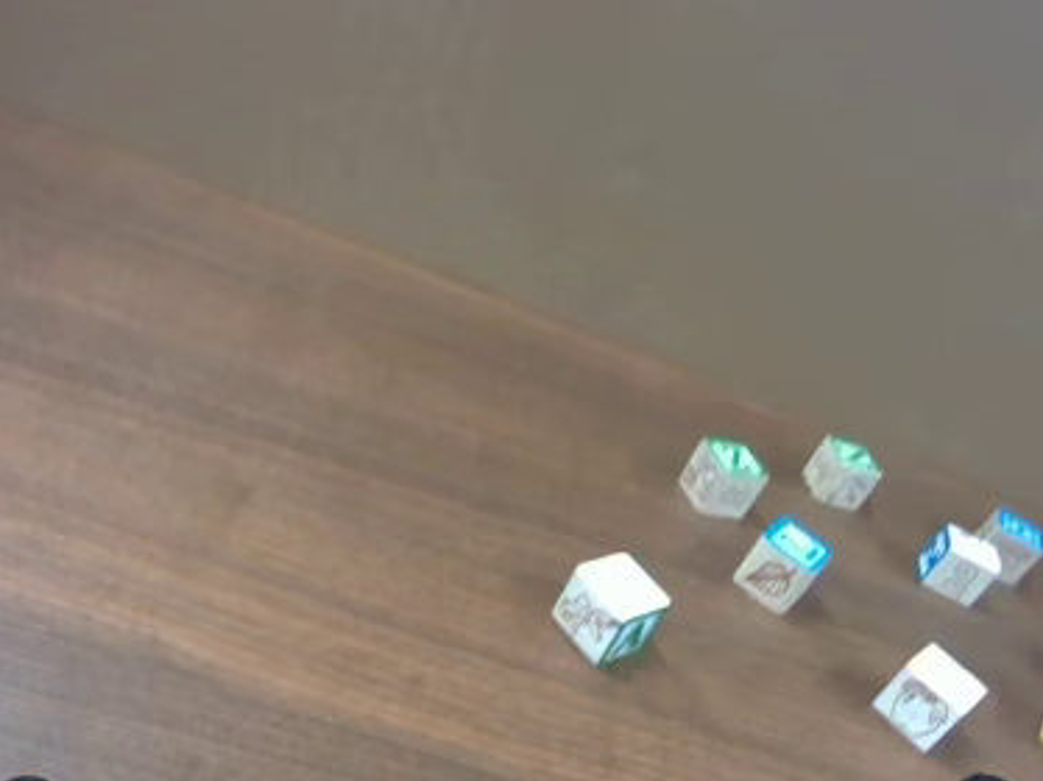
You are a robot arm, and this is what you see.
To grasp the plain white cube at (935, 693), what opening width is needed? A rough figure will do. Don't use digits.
Four centimetres.
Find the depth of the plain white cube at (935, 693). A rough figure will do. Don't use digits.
Thirty-nine centimetres.
